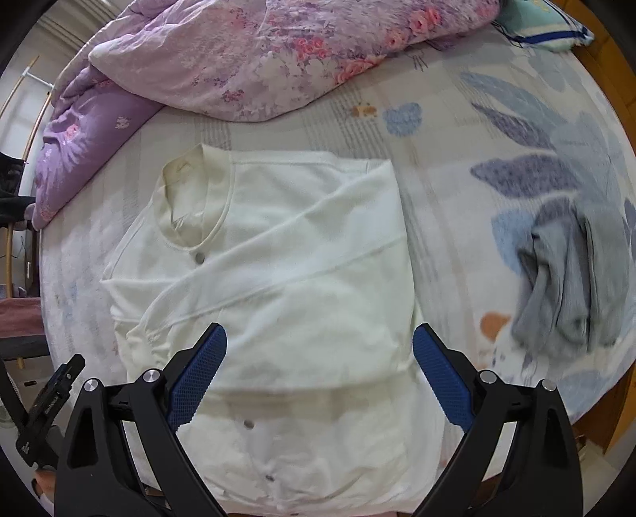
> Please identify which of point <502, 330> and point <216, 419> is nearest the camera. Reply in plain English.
Comparing point <502, 330> and point <216, 419>, the smaller distance from the camera belongs to point <502, 330>.
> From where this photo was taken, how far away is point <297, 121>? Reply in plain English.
Point <297, 121> has a depth from the camera of 0.349 metres.
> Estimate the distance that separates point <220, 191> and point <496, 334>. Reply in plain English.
The real-world distance between point <220, 191> and point <496, 334> is approximately 0.479 metres.
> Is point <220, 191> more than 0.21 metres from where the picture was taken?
yes
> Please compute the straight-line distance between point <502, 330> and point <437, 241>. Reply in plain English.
The direct distance between point <502, 330> and point <437, 241> works out to 0.170 metres.
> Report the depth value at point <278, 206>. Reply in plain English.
As far as I can tell, point <278, 206> is 0.348 metres from the camera.
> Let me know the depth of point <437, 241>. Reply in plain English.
Along the camera's viewing axis, point <437, 241> is 0.306 metres out.
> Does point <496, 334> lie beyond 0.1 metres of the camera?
yes
